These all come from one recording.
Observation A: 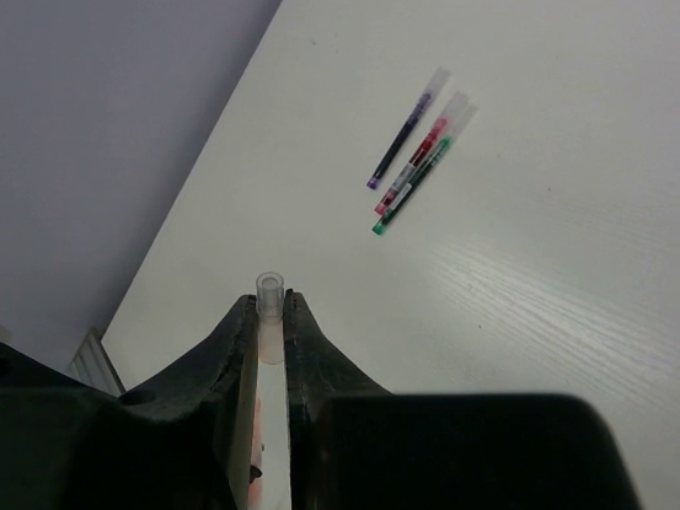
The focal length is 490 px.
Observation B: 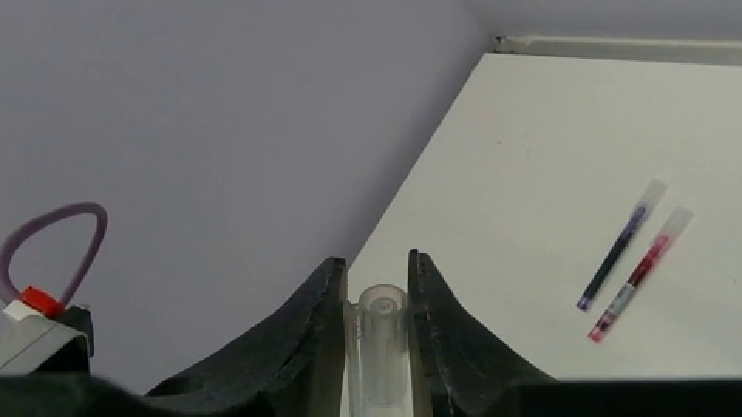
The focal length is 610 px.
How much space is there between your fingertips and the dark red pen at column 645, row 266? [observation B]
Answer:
From the fingertips, the distance to the dark red pen at column 645, row 266 comes to 442 millimetres.
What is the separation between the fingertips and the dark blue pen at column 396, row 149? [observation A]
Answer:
The dark blue pen at column 396, row 149 is located 384 millimetres from the end effector's fingertips.
